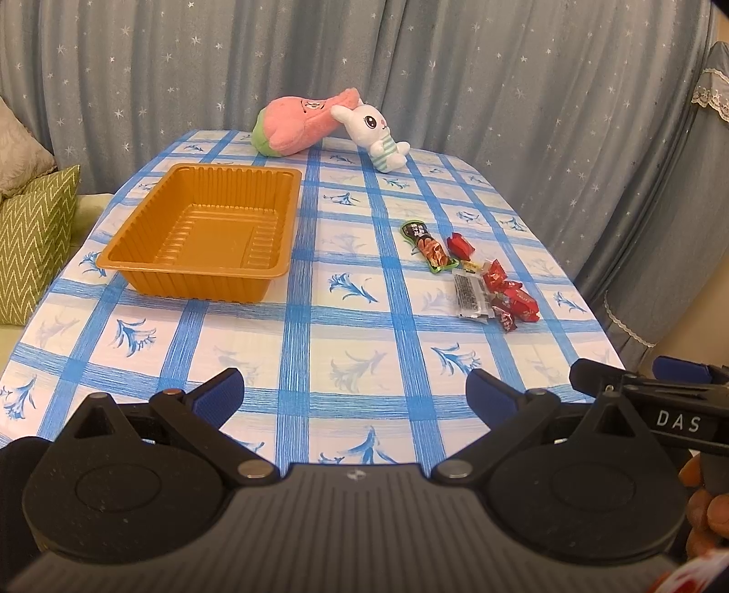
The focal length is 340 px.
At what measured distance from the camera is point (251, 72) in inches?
30.11

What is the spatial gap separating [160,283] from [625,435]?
1.279 ft

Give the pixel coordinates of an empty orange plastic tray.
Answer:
(136, 255)

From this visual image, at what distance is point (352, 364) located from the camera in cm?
33.6

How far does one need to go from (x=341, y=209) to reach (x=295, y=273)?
18.9 centimetres

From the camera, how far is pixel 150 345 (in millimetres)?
301

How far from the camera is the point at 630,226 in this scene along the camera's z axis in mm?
1106

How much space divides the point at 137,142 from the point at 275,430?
1016 mm

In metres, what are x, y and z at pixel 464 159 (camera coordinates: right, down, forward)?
(0.353, -0.419, 1.009)

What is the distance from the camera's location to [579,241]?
3.823ft

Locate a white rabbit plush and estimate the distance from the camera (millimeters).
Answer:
(377, 132), 660 millimeters

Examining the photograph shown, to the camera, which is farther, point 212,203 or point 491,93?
point 491,93

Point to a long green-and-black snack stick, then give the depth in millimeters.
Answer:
[429, 246], 491 millimeters

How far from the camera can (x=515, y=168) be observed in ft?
3.27

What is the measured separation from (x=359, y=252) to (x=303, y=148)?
0.36 metres

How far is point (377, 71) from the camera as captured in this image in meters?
0.79

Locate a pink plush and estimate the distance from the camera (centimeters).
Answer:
(296, 122), 63.6 centimeters

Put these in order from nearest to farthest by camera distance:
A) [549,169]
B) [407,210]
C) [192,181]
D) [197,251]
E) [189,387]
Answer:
[189,387], [197,251], [192,181], [407,210], [549,169]

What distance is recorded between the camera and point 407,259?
494mm

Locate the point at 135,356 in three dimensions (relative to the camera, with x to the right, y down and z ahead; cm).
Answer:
(-22.1, 6.9, 28.7)

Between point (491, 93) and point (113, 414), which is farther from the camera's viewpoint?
point (491, 93)
